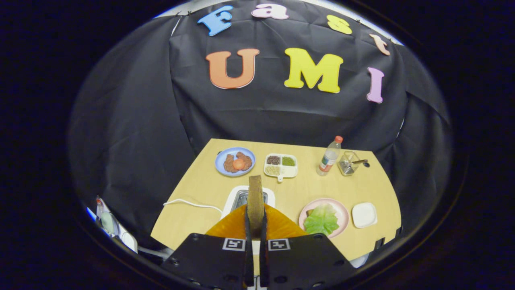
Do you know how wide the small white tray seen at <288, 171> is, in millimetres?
Approx. 164 mm.
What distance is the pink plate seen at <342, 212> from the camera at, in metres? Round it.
Approx. 0.37 m.
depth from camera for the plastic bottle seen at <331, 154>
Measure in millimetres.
Approx. 495 mm.
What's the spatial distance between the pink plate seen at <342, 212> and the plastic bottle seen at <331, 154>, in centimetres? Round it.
Approx. 29 cm.
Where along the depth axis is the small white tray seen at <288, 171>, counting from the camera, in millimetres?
Approx. 587 mm.
